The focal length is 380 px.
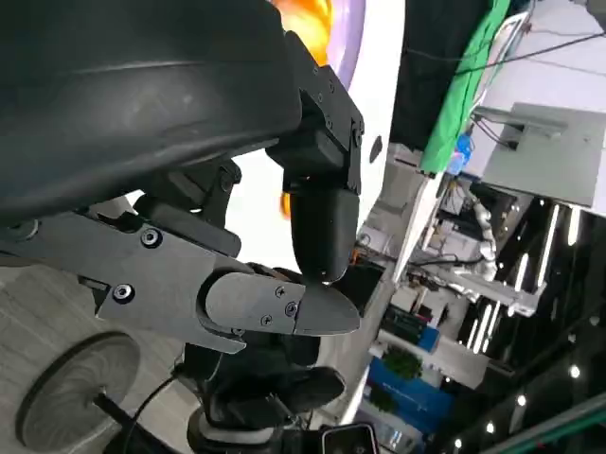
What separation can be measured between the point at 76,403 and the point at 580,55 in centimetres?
244.4

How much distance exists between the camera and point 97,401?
44.19 inches

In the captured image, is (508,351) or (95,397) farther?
(508,351)

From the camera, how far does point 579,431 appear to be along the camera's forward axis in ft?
10.679

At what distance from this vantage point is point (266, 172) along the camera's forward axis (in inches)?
14.83

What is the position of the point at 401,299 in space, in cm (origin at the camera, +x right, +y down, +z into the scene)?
(122.8, 93.2, 488.3)

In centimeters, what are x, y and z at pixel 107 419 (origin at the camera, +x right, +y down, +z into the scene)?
(-67.1, 64.3, 123.5)

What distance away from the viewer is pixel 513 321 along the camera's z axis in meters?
4.761

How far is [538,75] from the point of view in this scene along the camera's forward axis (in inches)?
72.43

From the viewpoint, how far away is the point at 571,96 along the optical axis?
6.016 feet

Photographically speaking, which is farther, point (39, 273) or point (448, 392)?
point (448, 392)

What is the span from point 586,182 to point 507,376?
4.186 m

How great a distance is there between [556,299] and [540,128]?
374.8 cm

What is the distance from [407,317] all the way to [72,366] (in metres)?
4.325

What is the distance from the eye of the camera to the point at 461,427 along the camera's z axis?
15.315ft

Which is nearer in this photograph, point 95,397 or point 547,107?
point 95,397

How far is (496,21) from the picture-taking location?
83.8 cm

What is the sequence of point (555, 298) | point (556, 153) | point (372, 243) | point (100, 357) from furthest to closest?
point (555, 298)
point (372, 243)
point (556, 153)
point (100, 357)

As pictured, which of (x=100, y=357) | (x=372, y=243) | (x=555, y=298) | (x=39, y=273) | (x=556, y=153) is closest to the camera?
(x=39, y=273)

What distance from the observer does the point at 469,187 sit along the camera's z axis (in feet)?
8.973

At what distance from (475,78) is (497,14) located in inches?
5.49

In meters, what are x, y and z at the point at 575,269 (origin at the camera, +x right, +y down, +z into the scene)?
(3.034, 0.464, 4.189)

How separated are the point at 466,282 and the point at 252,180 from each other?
2494mm
